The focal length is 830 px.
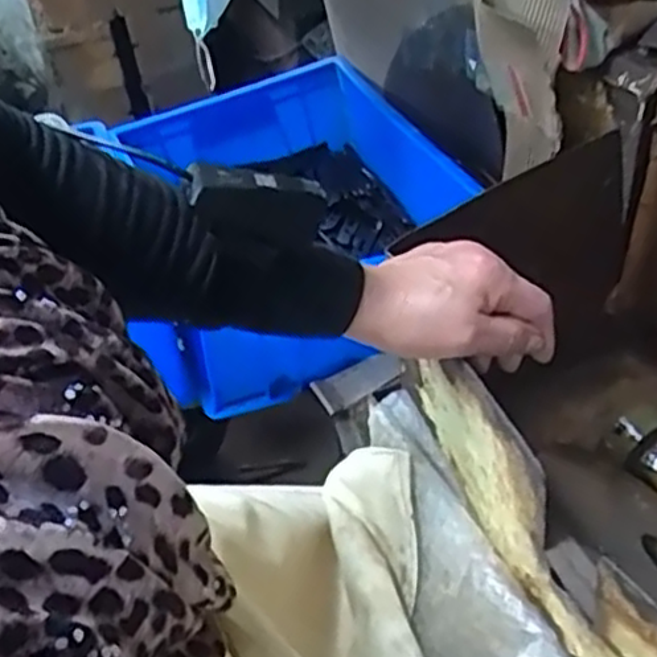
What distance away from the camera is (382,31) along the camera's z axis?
2.704ft

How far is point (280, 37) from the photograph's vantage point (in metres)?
2.208

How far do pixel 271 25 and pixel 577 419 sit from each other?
6.001 ft

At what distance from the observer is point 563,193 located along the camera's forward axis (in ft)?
2.054

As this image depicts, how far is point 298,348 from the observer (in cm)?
73.1

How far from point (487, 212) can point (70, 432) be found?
0.543 m

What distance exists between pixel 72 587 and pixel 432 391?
1.284 feet

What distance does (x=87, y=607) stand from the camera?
0.183m

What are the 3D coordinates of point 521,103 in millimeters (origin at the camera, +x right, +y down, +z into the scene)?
(159, -185, 670)

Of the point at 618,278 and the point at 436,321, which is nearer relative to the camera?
the point at 436,321

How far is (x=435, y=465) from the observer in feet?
1.892

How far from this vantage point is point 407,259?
485mm

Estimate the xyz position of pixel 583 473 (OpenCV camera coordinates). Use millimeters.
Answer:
(160, 90, 531)

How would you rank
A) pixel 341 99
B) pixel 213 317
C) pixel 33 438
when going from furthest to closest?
pixel 341 99 > pixel 213 317 > pixel 33 438

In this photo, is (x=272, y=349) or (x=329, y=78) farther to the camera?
(x=329, y=78)

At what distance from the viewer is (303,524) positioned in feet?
2.121

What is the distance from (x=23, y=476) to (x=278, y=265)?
26.0 centimetres

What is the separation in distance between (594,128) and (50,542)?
616 mm

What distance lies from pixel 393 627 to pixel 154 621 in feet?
1.165

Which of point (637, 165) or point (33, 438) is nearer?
point (33, 438)

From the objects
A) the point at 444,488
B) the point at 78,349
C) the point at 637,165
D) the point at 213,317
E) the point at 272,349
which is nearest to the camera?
the point at 78,349

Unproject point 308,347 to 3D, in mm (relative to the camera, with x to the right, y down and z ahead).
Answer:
(-17, 16, 731)

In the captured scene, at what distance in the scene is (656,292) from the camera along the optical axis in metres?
0.671
